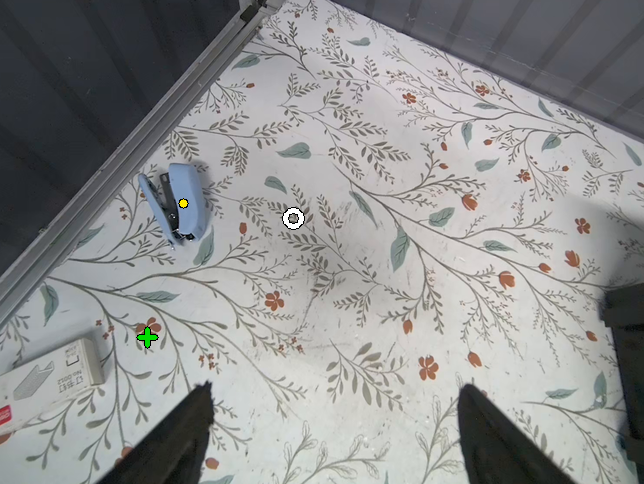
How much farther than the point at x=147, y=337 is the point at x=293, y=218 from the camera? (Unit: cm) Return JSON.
{"value_cm": 4.1}
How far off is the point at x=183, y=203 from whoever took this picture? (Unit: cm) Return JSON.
{"value_cm": 22.4}
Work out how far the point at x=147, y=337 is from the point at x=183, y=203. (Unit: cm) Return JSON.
{"value_cm": 9.3}
